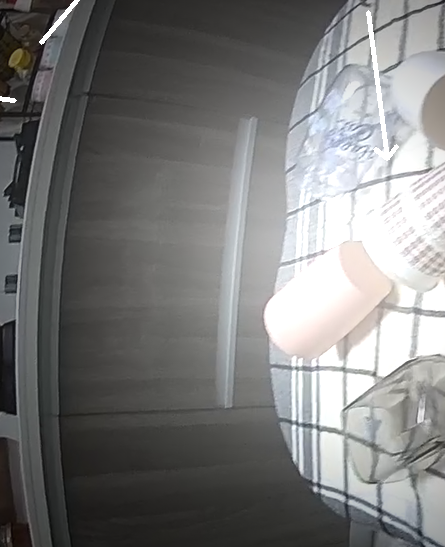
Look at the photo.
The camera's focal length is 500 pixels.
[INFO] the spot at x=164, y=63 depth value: 95.4cm.
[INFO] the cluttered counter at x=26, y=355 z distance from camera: 82.4cm.
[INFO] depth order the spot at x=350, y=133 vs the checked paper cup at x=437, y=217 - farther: The spot at x=350, y=133.
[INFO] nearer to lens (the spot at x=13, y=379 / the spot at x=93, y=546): The spot at x=93, y=546.
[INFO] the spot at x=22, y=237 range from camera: 83.6cm.
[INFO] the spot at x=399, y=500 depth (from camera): 35.5cm.
